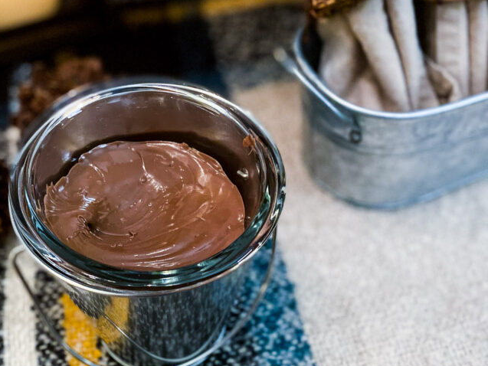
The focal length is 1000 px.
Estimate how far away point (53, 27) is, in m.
0.631
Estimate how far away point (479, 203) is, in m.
0.543
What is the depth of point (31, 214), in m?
0.430
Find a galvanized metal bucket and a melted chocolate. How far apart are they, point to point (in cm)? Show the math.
Galvanized metal bucket: pixel (162, 297), depth ≈ 41.9 cm
Melted chocolate: pixel (145, 205), depth ≈ 43.9 cm
Gap across the image ≈ 3.9 cm
Depth gap = 43.9 - 41.9 = 2.0 cm
Total distance = √(gap across the image² + depth gap²) = √(3.9² + 2.0²) = 4.4 cm
